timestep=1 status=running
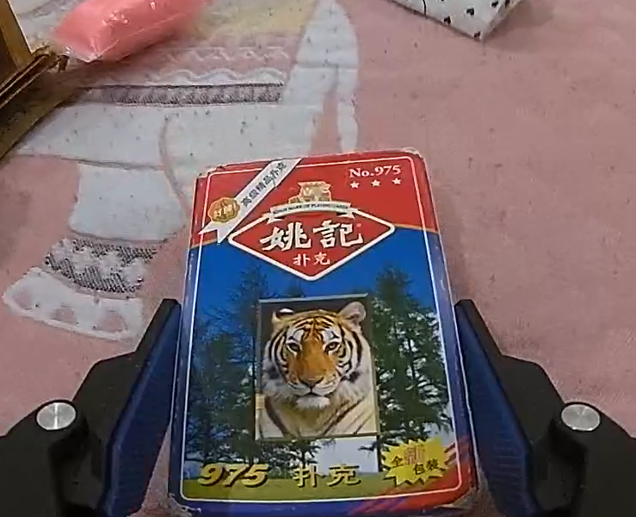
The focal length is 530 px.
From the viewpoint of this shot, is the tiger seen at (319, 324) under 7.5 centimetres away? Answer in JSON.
{"answer": false}
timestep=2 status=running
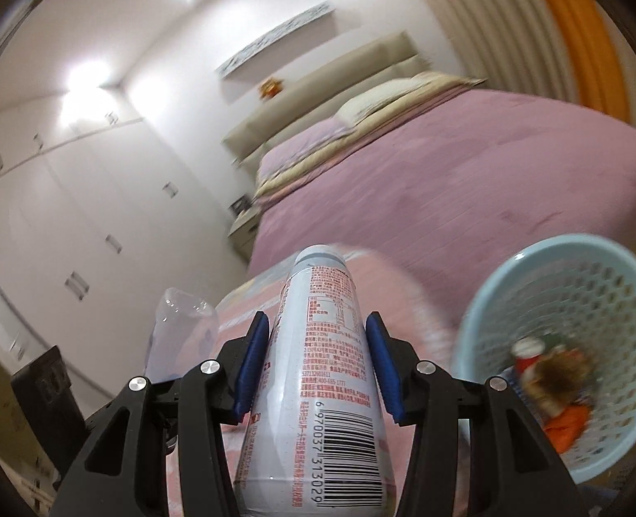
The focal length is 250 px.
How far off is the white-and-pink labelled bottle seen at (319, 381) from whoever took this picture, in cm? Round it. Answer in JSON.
{"answer_cm": 8}
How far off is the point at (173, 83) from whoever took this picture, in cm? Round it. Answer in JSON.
{"answer_cm": 162}
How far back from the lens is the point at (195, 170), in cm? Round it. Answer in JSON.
{"answer_cm": 213}
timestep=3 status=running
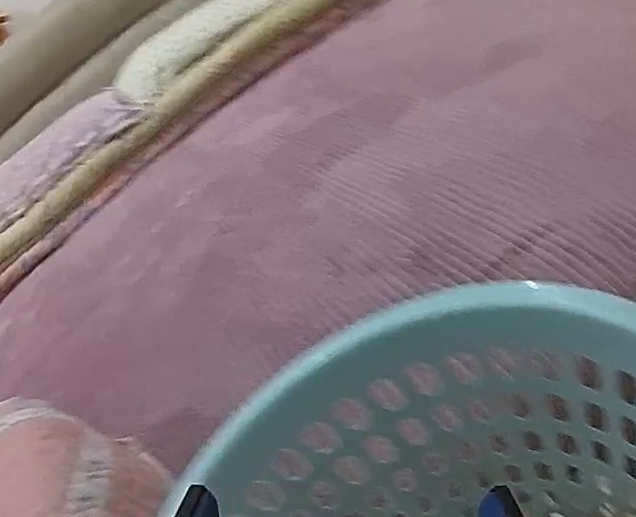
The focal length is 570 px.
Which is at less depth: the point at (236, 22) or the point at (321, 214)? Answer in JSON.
{"answer": "point at (321, 214)"}
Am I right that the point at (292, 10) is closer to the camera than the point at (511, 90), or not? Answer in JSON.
{"answer": false}
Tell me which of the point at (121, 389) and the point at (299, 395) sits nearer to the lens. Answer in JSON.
{"answer": "point at (299, 395)"}
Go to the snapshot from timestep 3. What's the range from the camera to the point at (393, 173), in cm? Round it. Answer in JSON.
{"answer_cm": 72}
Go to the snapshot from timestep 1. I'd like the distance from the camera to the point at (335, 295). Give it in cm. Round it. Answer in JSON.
{"answer_cm": 11}
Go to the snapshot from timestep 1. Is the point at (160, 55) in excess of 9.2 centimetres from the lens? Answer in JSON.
{"answer": true}
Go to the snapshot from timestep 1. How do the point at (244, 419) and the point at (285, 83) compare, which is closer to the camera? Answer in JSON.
{"answer": "point at (244, 419)"}
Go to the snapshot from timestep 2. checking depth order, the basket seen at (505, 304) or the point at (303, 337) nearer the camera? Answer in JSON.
{"answer": "point at (303, 337)"}
